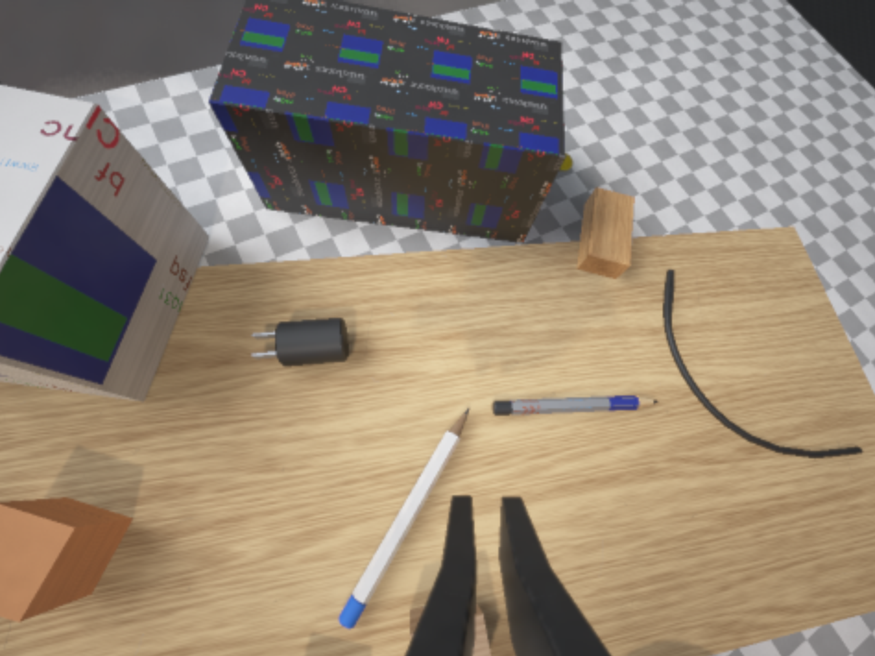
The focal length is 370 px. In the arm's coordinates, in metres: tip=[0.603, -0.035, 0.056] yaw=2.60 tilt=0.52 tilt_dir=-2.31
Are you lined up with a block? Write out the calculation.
Block: at (45, 553)
Going straight down, the gripper lands at: (448, 500)
Gap right in the picture ≈ -0.180 m
Gap up in the picture ≈ -0.022 m
Picture right, in the arm's axes = (cos(yaw), sin(yaw)) = (cos(2.60), sin(2.60)) = (-0.857, 0.516)
Picture up, in the arm's axes = (-sin(yaw), cos(yaw)) = (-0.516, -0.857)
Move = gap right · picture right + gap up · picture up = -0.180 · (-0.857, 0.516) + (-0.022) · (-0.516, -0.857) = (0.166, -0.074) m
Goal = tip + move = (0.603, -0.035) + (0.166, -0.074) = (0.769, -0.109) m
Distance to move = √(0.166² + (-0.074)²) = 0.182 m
Lined up (within 0.02 m)? 0.182 ≥ 0.02, so no
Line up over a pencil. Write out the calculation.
Pencil: at (401, 527)
Going straight down, the gripper lands at: (448, 500)
Gap right in the picture ≈ -0.027 m
Gap up in the picture ≈ -0.014 m
Picture right, in the arm's axes = (cos(yaw), sin(yaw)) = (cos(2.60), sin(2.60)) = (-0.857, 0.516)
Picture up, in the arm's axes = (-sin(yaw), cos(yaw)) = (-0.516, -0.857)
Move = gap right · picture right + gap up · picture up = -0.027 · (-0.857, 0.516) + (-0.014) · (-0.516, -0.857) = (0.030, -0.002) m
Goal = tip + move = (0.603, -0.035) + (0.030, -0.002) = (0.633, -0.037) m
Distance to move = √(0.030² + (-0.002)²) = 0.030 m
Already lined up (within 0.02 m)? 0.030 ≥ 0.02, so no
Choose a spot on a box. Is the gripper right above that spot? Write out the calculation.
Box: at (392, 117)
Going straight down, the gripper lands at: (448, 500)
Gap right in the picture ≈ -0.044 m
Gap up in the picture ≈ 0.197 m
Picture right, in the arm's axes = (cos(yaw), sin(yaw)) = (cos(2.60), sin(2.60)) = (-0.857, 0.516)
Picture up, in the arm's axes = (-sin(yaw), cos(yaw)) = (-0.516, -0.857)
Move = gap right · picture right + gap up · picture up = -0.044 · (-0.857, 0.516) + 0.197 · (-0.516, -0.857) = (-0.064, -0.192) m
Goal = tip + move = (0.603, -0.035) + (-0.064, -0.192) = (0.539, -0.227) m
Distance to move = √((-0.064)² + (-0.192)²) = 0.202 m
Lined up (within 0.02 m)? 0.202 ≥ 0.02, so no
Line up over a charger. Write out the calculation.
Charger: at (307, 342)
Going straight down, the gripper lands at: (448, 500)
Gap right in the picture ≈ -0.087 m
Gap up in the picture ≈ 0.087 m
Picture right, in the arm's axes = (cos(yaw), sin(yaw)) = (cos(2.60), sin(2.60)) = (-0.857, 0.516)
Picture up, in the arm's axes = (-sin(yaw), cos(yaw)) = (-0.516, -0.857)
Move = gap right · picture right + gap up · picture up = -0.087 · (-0.857, 0.516) + 0.087 · (-0.516, -0.857) = (0.030, -0.119) m
Goal = tip + move = (0.603, -0.035) + (0.030, -0.119) = (0.633, -0.154) m
Distance to move = √(0.030² + (-0.119)²) = 0.123 m
Already lined up (within 0.02 m)? 0.123 ≥ 0.02, so no
